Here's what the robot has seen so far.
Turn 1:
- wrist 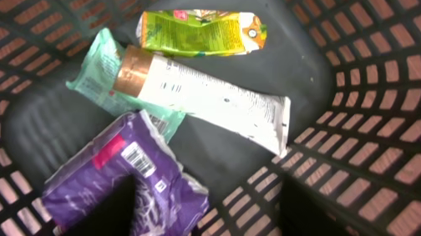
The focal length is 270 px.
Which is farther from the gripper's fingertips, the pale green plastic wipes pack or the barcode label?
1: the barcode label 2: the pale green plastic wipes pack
2
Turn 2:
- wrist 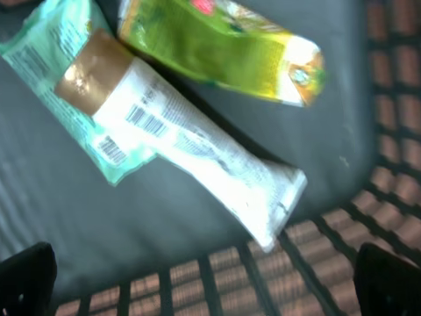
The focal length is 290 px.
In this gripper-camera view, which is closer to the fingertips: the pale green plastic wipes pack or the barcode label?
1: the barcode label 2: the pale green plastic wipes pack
1
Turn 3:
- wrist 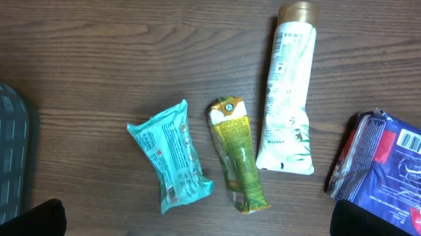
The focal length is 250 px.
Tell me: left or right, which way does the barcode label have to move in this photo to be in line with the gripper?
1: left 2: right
1
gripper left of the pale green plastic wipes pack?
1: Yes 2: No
2
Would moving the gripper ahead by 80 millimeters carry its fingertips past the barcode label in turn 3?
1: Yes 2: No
2
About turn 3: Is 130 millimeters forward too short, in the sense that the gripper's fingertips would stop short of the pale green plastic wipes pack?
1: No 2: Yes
2
